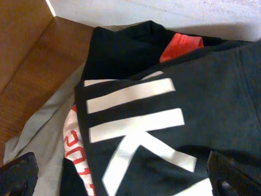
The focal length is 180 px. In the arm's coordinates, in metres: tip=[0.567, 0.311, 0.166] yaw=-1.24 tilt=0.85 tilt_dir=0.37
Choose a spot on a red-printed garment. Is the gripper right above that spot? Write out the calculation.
Red-printed garment: pixel (183, 46)
Going straight down, the gripper lands at: (125, 165)
Error right in the image ≈ 0.073 m
Error up in the image ≈ 0.144 m
Image right, in the arm's axes = (cos(yaw), sin(yaw)) = (cos(-1.24), sin(-1.24)) = (0.325, -0.946)
Image up, in the arm's axes = (-sin(yaw), cos(yaw)) = (0.946, 0.325)
Move = error right × image right + error up × image up = 0.073 × (0.325, -0.946) + 0.144 × (0.946, 0.325) = (0.160, -0.022) m
Target = tip + move = (0.567, 0.311) + (0.160, -0.022) = (0.727, 0.289) m
Length of the move = √(0.160² + (-0.022)²) = 0.162 m
Lined up (within 0.02 m)? 0.162 ≥ 0.02, so no
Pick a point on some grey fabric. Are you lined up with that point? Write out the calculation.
Grey fabric: pixel (42, 136)
Going straight down, the gripper lands at: (125, 165)
Error right in the image ≈ -0.121 m
Error up in the image ≈ 0.039 m
Image right, in the arm's axes = (cos(yaw), sin(yaw)) = (cos(-1.24), sin(-1.24)) = (0.325, -0.946)
Image up, in the arm's axes = (-sin(yaw), cos(yaw)) = (0.946, 0.325)
Move = error right × image right + error up × image up = -0.121 × (0.325, -0.946) + 0.039 × (0.946, 0.325) = (-0.002, 0.127) m
Target = tip + move = (0.567, 0.311) + (-0.002, 0.127) = (0.565, 0.438) m
Length of the move = √((-0.002)² + 0.127²) = 0.127 m
Lined up (within 0.02 m)? 0.127 ≥ 0.02, so no
